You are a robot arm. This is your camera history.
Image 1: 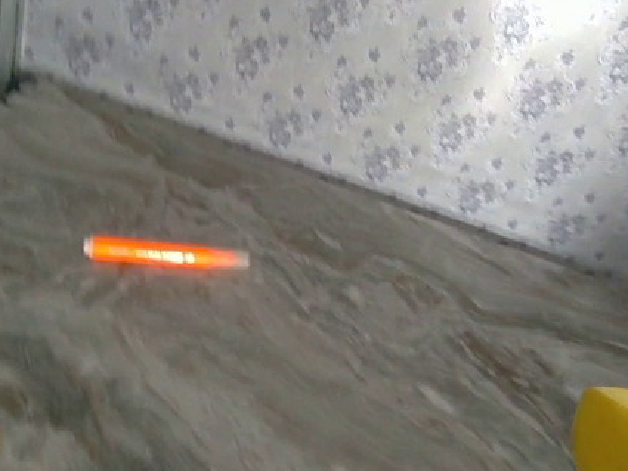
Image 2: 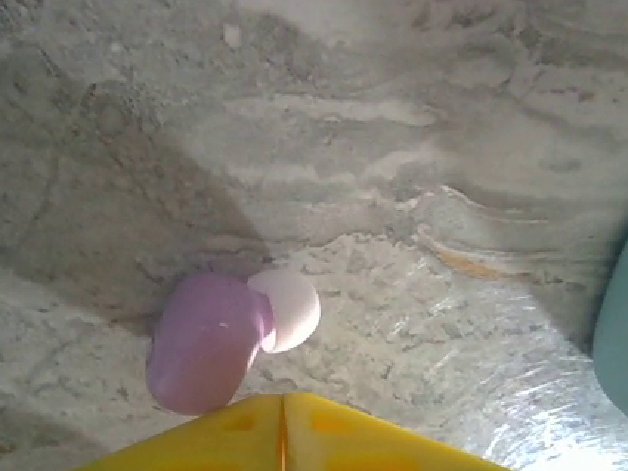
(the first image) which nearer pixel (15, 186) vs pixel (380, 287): pixel (15, 186)
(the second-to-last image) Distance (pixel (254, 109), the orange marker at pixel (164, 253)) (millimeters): 232
